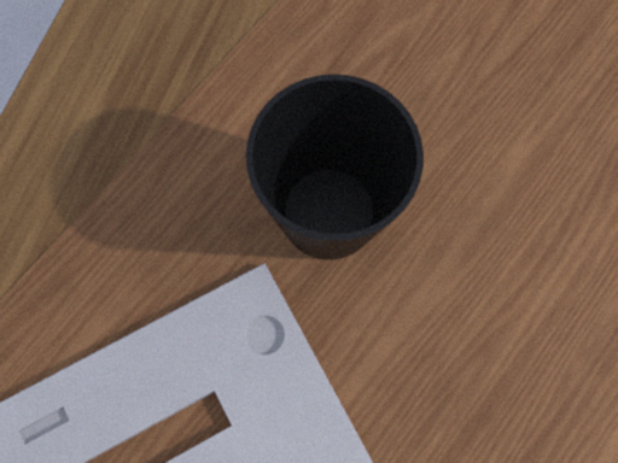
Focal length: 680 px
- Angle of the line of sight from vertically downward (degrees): 15
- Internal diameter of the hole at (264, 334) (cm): 2.1
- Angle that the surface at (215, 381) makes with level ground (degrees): 0
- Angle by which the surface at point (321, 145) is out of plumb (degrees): 8
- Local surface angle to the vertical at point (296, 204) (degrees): 90
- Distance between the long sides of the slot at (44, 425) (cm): 0.8
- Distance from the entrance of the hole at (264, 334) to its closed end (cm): 0.4
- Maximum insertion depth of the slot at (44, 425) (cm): 0.5
